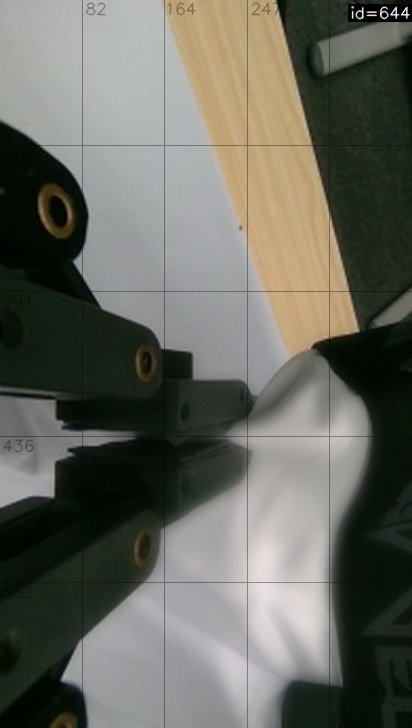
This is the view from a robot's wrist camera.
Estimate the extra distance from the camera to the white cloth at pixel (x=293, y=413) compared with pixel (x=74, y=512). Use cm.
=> 3.3cm
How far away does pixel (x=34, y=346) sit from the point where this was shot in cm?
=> 5.2cm
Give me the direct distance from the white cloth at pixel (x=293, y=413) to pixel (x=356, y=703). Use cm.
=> 11.9cm
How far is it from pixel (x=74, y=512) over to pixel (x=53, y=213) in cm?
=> 4.5cm
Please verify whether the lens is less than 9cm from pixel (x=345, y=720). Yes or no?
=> No
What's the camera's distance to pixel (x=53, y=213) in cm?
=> 6.3cm
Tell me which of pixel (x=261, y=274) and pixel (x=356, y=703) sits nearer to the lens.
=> Pixel (x=356, y=703)
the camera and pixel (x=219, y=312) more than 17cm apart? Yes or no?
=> Yes
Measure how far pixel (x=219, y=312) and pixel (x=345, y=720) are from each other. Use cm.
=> 19.7cm
